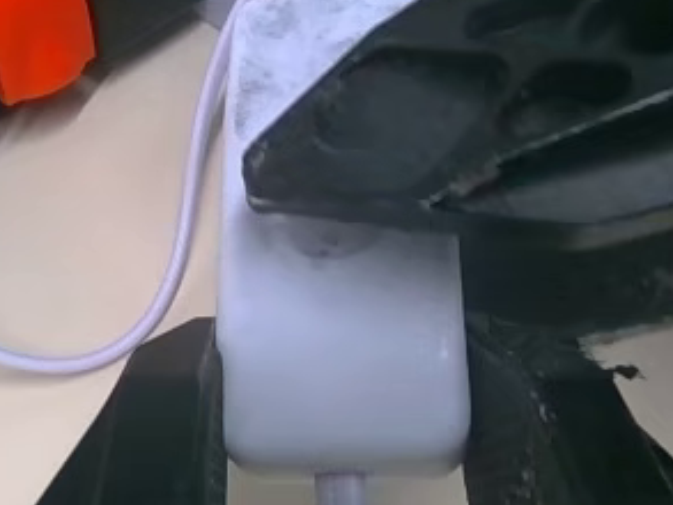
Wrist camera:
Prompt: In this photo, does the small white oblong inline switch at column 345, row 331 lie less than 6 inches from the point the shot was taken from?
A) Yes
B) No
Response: A) Yes

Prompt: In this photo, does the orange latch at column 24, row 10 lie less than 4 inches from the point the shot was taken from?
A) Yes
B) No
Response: B) No

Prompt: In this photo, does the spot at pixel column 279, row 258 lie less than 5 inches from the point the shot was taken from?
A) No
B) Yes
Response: B) Yes

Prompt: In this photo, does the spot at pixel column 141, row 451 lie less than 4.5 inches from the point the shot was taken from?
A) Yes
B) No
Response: A) Yes

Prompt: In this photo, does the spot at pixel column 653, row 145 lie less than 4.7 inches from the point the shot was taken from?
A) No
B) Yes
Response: B) Yes

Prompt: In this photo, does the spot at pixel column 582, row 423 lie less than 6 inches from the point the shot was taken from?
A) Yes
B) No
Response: A) Yes

